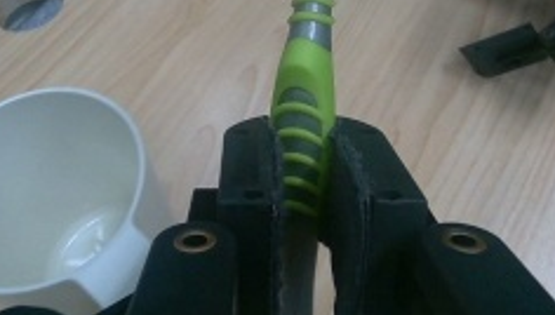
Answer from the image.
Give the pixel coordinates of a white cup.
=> [34, 186]
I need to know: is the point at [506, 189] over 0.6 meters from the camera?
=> nope
